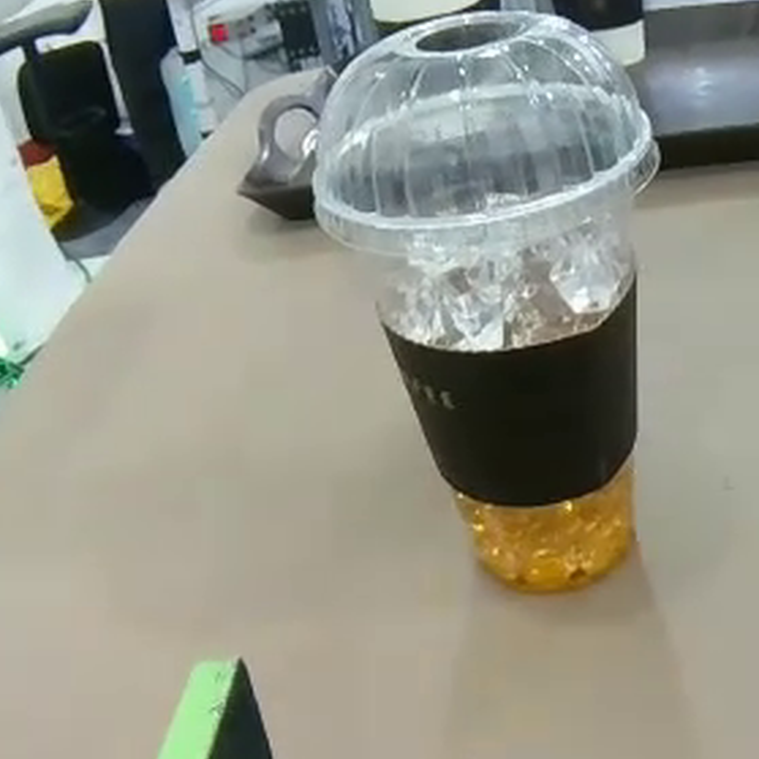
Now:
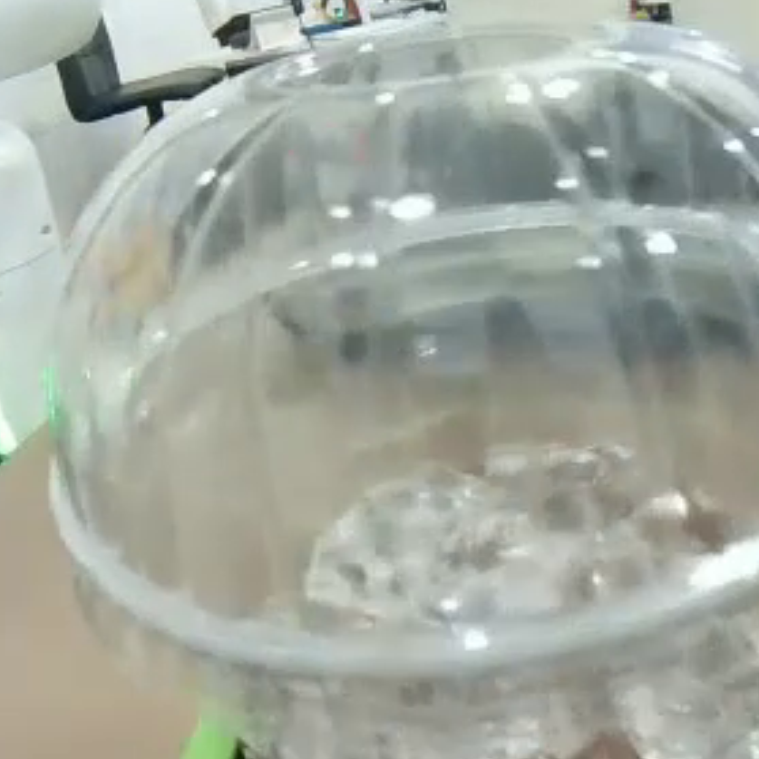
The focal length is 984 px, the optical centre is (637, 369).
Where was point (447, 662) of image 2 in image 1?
[491, 221]
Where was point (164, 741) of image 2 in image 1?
[247, 465]
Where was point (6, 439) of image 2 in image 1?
out of view
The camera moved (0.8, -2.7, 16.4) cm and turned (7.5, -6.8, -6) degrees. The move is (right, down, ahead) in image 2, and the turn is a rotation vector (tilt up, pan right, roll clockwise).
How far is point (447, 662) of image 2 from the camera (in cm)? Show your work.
Same point in image 1: (491, 221)
Lens distortion: too large to triangulate
Depth ≈ 6.5 cm
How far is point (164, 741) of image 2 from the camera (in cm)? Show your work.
Same point in image 1: (247, 465)
Lens distortion: too large to triangulate
Depth ≈ 24.2 cm
